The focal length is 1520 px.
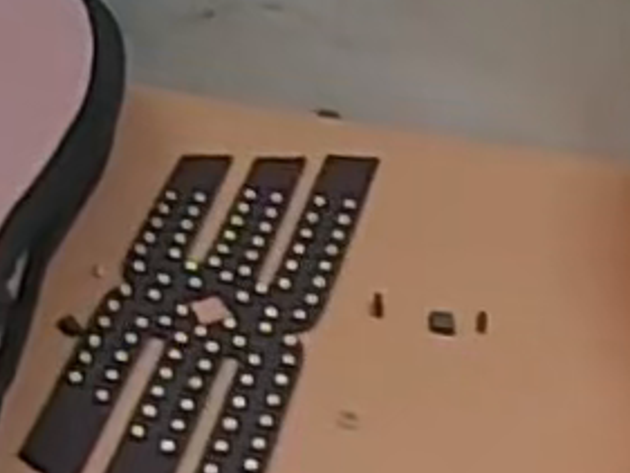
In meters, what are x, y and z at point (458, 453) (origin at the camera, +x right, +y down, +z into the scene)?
(0.044, 0.066, 0.465)

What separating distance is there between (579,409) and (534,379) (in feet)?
0.058

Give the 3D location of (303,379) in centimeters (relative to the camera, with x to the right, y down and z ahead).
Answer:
(-0.4, 4.5, 47.4)

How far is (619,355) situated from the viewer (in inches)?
20.19

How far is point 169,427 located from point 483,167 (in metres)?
0.190

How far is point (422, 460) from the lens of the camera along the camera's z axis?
18.06 inches

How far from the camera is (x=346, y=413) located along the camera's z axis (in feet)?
1.535

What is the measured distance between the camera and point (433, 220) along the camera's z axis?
0.551 m

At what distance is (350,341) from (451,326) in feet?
0.126

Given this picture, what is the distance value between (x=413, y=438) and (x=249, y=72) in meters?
0.191

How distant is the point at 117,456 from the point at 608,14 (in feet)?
0.864

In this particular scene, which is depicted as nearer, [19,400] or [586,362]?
[19,400]

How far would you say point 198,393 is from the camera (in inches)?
18.16

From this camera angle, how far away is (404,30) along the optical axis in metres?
0.580

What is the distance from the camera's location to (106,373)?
0.460 meters

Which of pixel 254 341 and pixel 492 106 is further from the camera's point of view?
pixel 492 106

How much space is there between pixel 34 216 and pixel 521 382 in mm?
165

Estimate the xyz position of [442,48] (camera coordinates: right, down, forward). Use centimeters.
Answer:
(4.9, -7.2, 58.6)

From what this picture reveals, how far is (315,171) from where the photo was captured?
22.12 inches

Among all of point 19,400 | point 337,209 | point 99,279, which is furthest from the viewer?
point 337,209

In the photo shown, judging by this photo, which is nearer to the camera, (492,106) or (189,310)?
(189,310)

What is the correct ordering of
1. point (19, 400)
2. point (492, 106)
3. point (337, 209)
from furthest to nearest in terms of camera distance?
point (492, 106) > point (337, 209) > point (19, 400)

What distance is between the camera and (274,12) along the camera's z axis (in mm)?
585
